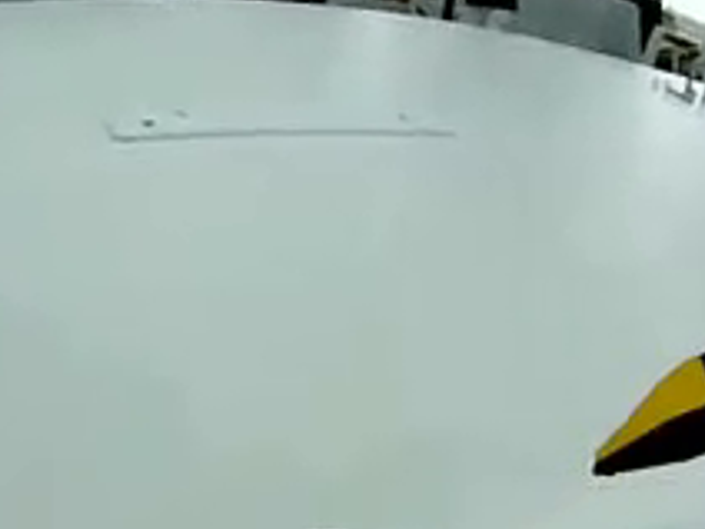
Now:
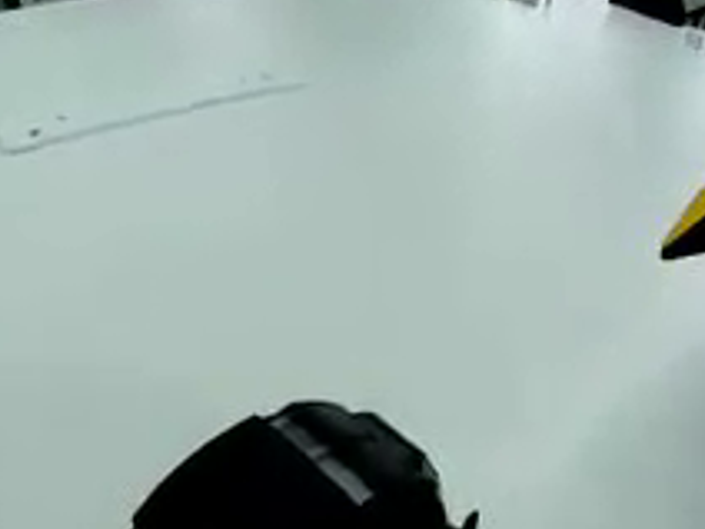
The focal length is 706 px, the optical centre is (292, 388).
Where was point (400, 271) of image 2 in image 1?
[500, 361]
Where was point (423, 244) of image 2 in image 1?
[531, 335]
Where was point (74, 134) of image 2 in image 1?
[190, 135]
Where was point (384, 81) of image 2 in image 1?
[525, 149]
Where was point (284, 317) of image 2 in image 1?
[360, 386]
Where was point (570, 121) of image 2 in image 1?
out of view
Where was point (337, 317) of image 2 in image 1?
[418, 399]
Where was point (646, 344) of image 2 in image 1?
out of view
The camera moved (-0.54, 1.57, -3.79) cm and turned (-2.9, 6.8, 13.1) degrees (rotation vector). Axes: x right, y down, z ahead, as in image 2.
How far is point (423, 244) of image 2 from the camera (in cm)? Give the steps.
Same point in image 1: (531, 335)
Lens distortion: too large to triangulate
Estimated depth ≈ 40.1 cm
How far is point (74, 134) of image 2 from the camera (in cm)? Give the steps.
Same point in image 1: (190, 135)
Lens distortion: too large to triangulate
Estimated depth ≈ 50.8 cm
